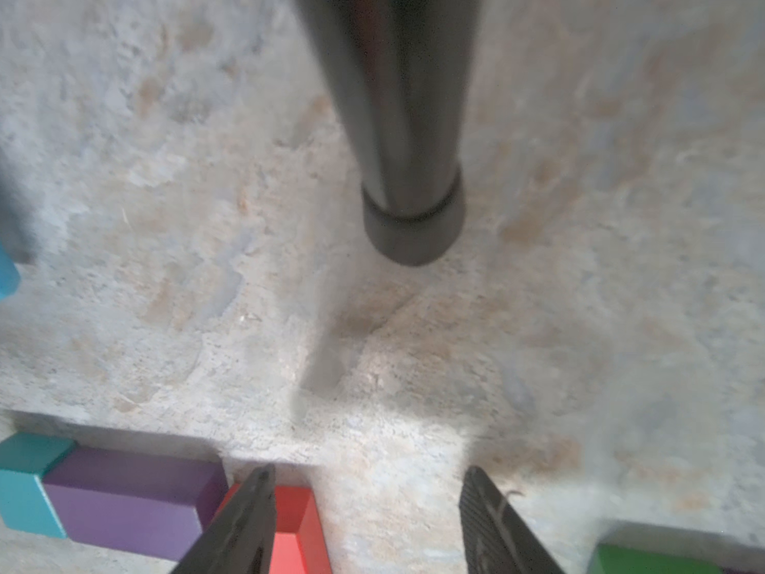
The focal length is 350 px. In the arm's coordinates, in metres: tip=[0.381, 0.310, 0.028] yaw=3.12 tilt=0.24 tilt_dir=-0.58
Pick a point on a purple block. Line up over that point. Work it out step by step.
Purple block: pixel (131, 502)
Spot straight below the gripper: (376, 444)
Offset right in the image ≈ -0.077 m
Offset up in the image ≈ -0.021 m
Image right, in the arm's axes = (cos(yaw), sin(yaw)) = (cos(3.12), sin(3.12)) = (-1.000, 0.022)
Image up, in the arm's axes = (-sin(yaw), cos(yaw)) = (-0.022, -1.000)
Move = offset right * image right + offset up * image up = -0.077 * (-1.000, 0.022) + (-0.021) * (-0.022, -1.000) = (0.077, 0.019) m
Goal = tip + move = (0.381, 0.310) + (0.077, 0.019) = (0.458, 0.329) m
Length of the move = sqrt(0.077^2 + 0.019^2) = 0.079 m
Lined up to begin with (within 0.02 m)? 0.079 >= 0.02, so no
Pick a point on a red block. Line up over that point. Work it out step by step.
Red block: pixel (299, 555)
Spot straight below the gripper: (376, 444)
Offset right in the image ≈ -0.019 m
Offset up in the image ≈ -0.027 m
Image right, in the arm's axes = (cos(yaw), sin(yaw)) = (cos(3.12), sin(3.12)) = (-1.000, 0.022)
Image up, in the arm's axes = (-sin(yaw), cos(yaw)) = (-0.022, -1.000)
Move = offset right * image right + offset up * image up = -0.019 * (-1.000, 0.022) + (-0.027) * (-0.022, -1.000) = (0.020, 0.027) m
Goal = tip + move = (0.381, 0.310) + (0.020, 0.027) = (0.401, 0.337) m
Length of the move = sqrt(0.020^2 + 0.027^2) = 0.034 m
Lined up to begin with (within 0.02 m)? 0.034 >= 0.02, so no
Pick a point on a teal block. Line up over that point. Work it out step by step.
Teal block: pixel (12, 467)
Spot straight below the gripper: (376, 444)
Offset right in the image ≈ -0.125 m
Offset up in the image ≈ -0.019 m
Image right, in the arm's axes = (cos(yaw), sin(yaw)) = (cos(3.12), sin(3.12)) = (-1.000, 0.022)
Image up, in the arm's axes = (-sin(yaw), cos(yaw)) = (-0.022, -1.000)
Move = offset right * image right + offset up * image up = -0.125 * (-1.000, 0.022) + (-0.019) * (-0.022, -1.000) = (0.125, 0.016) m
Goal = tip + move = (0.381, 0.310) + (0.125, 0.016) = (0.506, 0.326) m
Length of the move = sqrt(0.125^2 + 0.016^2) = 0.126 m
Lined up to begin with (within 0.02 m)? 0.126 >= 0.02, so no
